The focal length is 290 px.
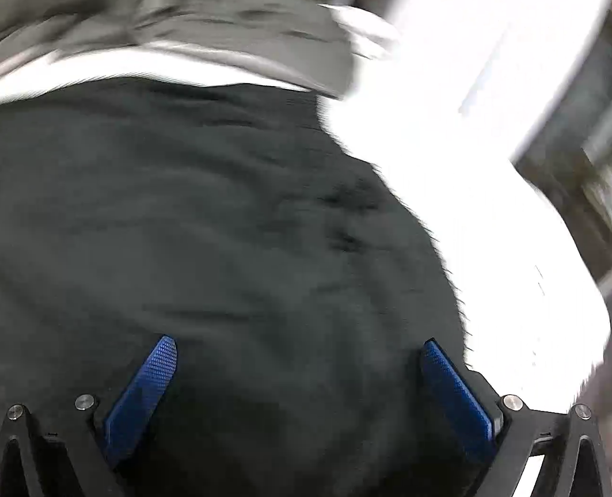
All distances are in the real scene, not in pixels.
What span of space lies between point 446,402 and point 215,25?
82.6cm

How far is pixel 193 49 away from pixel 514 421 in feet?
2.287

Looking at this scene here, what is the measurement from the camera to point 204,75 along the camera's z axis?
426mm

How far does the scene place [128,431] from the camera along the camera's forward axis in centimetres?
6.0

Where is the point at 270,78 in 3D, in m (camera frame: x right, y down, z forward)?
(-0.066, -0.335, 0.504)

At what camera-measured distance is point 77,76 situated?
309mm

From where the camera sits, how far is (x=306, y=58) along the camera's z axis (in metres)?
0.574

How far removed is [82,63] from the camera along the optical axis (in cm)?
34.6

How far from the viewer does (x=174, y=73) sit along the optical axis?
15.61 inches

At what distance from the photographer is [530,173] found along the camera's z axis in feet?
5.140

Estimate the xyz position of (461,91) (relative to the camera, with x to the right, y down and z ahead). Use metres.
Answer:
(1.179, -1.203, 1.759)

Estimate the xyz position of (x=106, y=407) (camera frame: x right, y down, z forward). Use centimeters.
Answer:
(-5.6, 4.4, 5.9)

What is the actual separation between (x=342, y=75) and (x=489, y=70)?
5.992 ft

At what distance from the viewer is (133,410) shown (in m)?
0.068

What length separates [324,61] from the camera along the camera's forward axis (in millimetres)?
607

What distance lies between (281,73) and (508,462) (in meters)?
0.619
